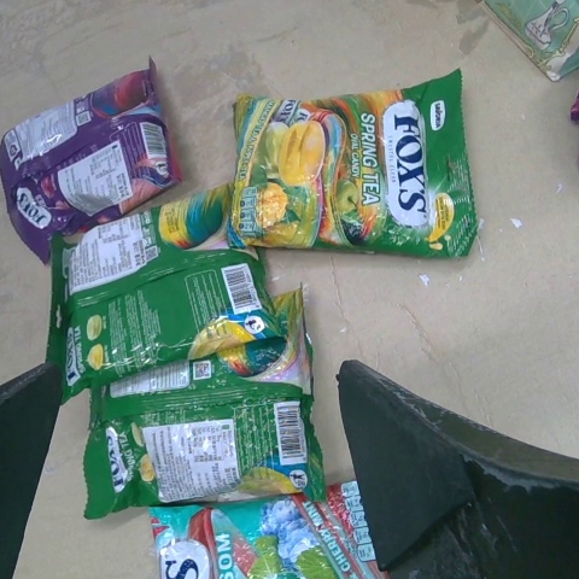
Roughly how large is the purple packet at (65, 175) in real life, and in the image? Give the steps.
Physical size ≈ 14.9 cm
Opposite edges: (6, 205), (165, 127)
Size in pixels = √((165 - 6)² + (205 - 127)²) = 177 px
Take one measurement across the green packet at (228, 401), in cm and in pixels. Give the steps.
Physical size ≈ 15.4 cm
Opposite edges: (90, 413), (312, 394)
Size in pixels = √((312 - 90)² + (413 - 394)²) = 223 px
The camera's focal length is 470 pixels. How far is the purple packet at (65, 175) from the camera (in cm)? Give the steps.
Depth = focal length · physical size / size in pixels = 470 · 14.9 / 177 = 39.6 cm
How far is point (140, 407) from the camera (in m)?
0.305
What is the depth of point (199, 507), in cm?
29.5
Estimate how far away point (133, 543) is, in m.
0.313
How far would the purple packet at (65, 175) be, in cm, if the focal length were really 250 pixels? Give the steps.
Depth = focal length · physical size / size in pixels = 250 · 14.9 / 177 = 21.0 cm
